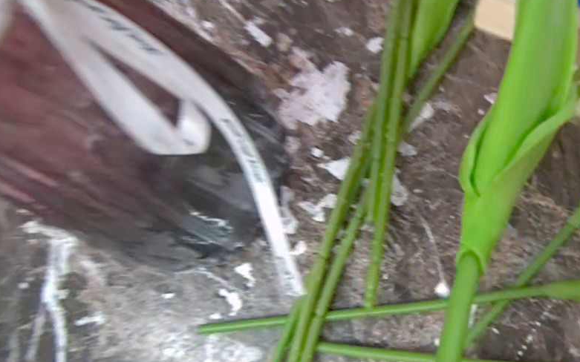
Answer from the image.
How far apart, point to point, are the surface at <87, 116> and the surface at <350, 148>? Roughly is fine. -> around 143 millimetres
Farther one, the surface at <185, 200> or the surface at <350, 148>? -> the surface at <350, 148>
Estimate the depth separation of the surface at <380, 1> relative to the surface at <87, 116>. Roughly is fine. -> around 128 millimetres
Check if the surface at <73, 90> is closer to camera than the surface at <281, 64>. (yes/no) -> yes
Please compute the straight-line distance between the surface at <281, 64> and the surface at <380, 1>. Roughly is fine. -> around 66 millimetres
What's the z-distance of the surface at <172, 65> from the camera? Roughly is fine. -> around 164 millimetres
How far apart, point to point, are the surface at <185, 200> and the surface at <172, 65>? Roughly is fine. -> around 56 millimetres
